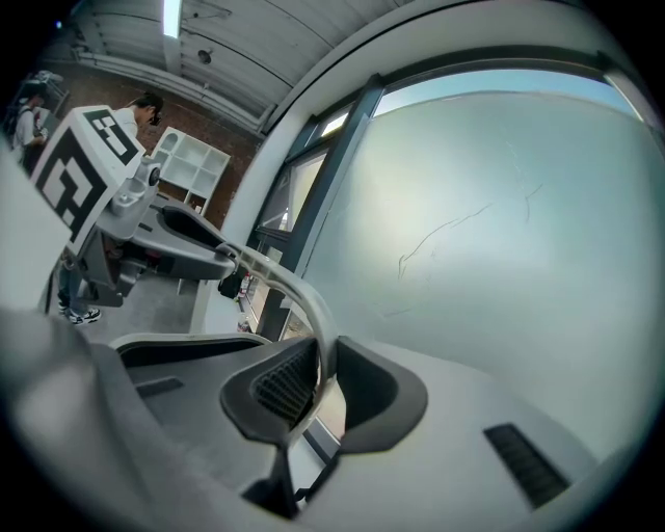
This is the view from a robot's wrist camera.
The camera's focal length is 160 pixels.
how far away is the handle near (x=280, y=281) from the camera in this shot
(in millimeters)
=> 116 millimeters.
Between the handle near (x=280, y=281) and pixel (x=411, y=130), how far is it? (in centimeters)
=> 83.7 centimeters.
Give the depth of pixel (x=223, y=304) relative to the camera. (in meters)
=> 1.148 meters.
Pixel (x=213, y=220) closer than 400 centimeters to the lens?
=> Yes.
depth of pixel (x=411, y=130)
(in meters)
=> 0.534 meters.
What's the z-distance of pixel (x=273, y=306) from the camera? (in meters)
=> 0.747 meters.
